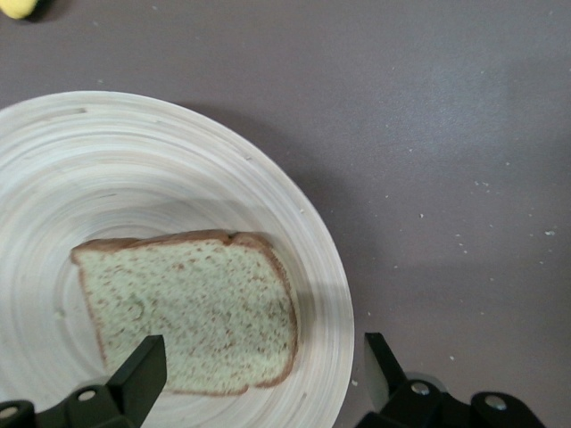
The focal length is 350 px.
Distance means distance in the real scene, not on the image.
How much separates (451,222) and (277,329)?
0.14 meters

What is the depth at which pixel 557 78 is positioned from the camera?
210 millimetres

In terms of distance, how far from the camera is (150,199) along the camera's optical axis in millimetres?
224

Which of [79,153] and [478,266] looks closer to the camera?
[79,153]

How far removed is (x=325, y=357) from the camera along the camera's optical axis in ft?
0.70

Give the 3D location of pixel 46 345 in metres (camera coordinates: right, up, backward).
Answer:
(-0.174, -0.094, -0.246)

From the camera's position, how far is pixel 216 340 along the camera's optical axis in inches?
8.88

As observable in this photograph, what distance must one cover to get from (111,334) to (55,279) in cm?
5.5

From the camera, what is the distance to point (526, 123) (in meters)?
0.21

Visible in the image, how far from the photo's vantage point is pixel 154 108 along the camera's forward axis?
0.19 meters

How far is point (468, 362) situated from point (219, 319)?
178 mm

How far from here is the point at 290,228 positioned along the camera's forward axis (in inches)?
7.97

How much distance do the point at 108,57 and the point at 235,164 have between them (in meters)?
0.12

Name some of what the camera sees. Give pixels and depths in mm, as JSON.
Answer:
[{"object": "plate", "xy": [134, 178], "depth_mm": 216}]

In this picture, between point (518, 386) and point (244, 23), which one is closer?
point (244, 23)

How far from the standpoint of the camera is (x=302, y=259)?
20.6 cm

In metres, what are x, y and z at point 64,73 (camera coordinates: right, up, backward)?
(-0.154, 0.098, -0.235)

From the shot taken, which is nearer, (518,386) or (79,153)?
(79,153)
